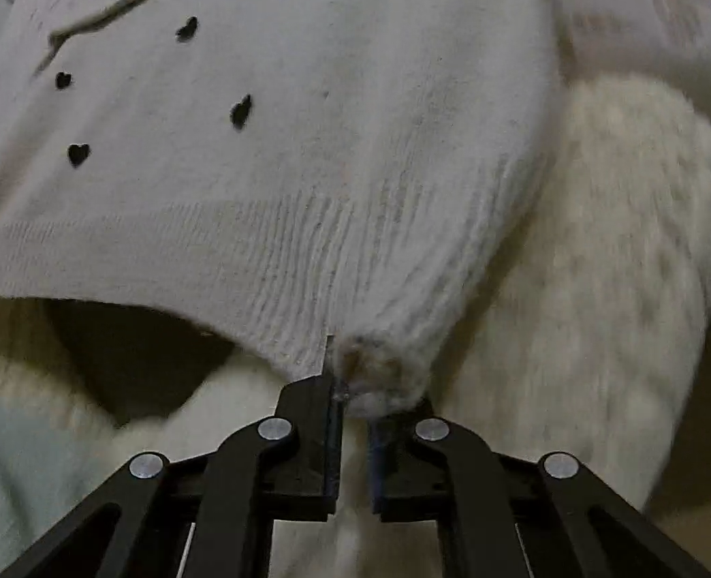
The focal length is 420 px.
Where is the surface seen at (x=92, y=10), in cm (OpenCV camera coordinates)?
(-27.2, -27.5, 29.3)

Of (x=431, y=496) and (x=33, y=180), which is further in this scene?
(x=33, y=180)

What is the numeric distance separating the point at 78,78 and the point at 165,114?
0.151 m

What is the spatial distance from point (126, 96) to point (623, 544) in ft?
1.148

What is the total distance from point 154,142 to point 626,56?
0.950 ft

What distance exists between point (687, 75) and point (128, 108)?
0.367 m

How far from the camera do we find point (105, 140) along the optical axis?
0.815 feet

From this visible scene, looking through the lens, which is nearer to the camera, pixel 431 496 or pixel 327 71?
pixel 431 496

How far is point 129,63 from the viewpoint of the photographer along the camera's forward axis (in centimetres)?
26.2

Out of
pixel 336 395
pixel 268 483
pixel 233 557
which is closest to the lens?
pixel 233 557

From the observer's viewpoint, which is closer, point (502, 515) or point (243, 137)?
point (502, 515)

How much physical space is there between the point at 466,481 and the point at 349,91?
178mm

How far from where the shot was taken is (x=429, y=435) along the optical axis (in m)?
0.082

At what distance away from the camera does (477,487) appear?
6.6 cm

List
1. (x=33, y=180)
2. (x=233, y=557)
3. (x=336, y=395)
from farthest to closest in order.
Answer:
(x=33, y=180) > (x=336, y=395) > (x=233, y=557)

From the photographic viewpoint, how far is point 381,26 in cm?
18.8

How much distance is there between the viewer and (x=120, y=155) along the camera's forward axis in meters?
0.239

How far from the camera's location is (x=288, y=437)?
0.080m

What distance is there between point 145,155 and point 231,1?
128 mm

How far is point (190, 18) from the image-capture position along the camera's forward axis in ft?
0.818

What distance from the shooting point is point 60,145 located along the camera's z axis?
263 mm

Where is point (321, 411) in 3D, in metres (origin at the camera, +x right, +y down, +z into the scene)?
(-0.008, 0.028, 0.091)

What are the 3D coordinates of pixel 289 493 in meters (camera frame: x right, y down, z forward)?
(-0.012, 0.038, 0.070)
